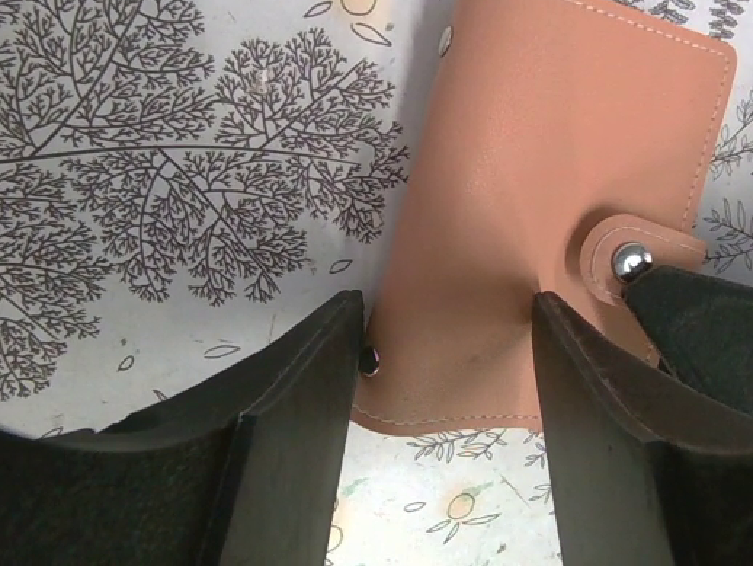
With respect to the gripper, is the card holder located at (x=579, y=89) located on the left or on the right?
Right

Moving forward 8 centimeters along where it's aimed, does the hand stay short of the card holder? Return a boolean.
False

